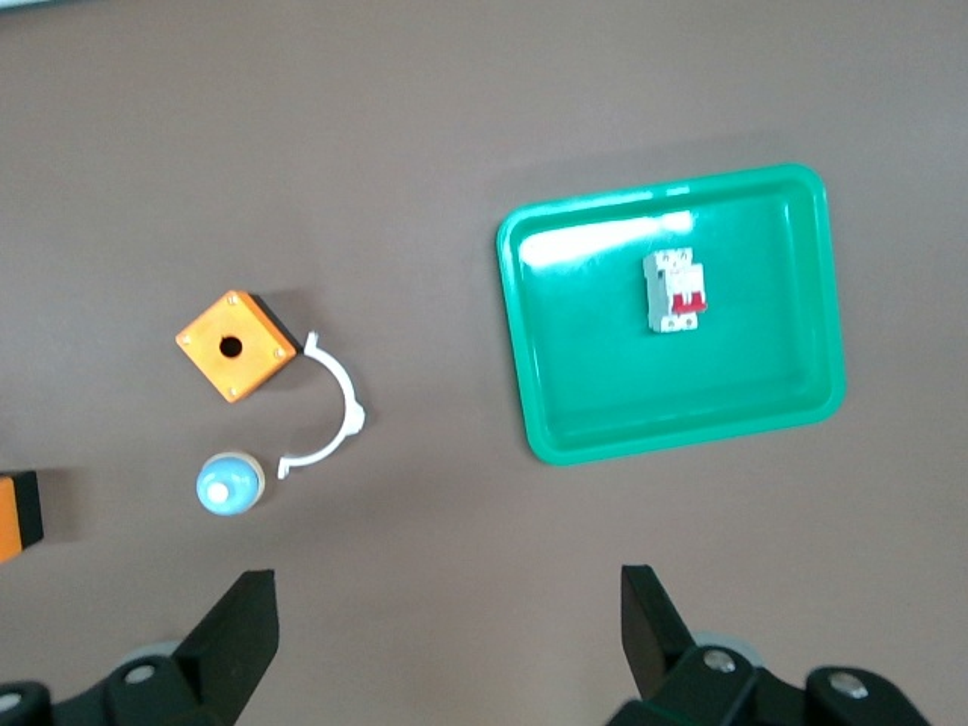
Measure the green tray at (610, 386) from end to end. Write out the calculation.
Physical size ~ 33.1 cm
Edge pixels: (511, 340), (834, 289)
Apparent size = sqrt((834 - 511)**2 + (340 - 289)**2) = 327 px
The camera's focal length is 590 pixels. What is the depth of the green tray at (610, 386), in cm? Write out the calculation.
Depth = focal length * physical size / apparent size = 590 * 33.1 / 327 = 59.7 cm
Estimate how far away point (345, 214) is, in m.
0.59
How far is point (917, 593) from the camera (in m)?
0.65
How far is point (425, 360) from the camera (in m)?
0.61
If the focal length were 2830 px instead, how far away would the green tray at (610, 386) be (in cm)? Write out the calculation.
Depth = focal length * physical size / apparent size = 2830 * 33.1 / 327 = 286.5 cm
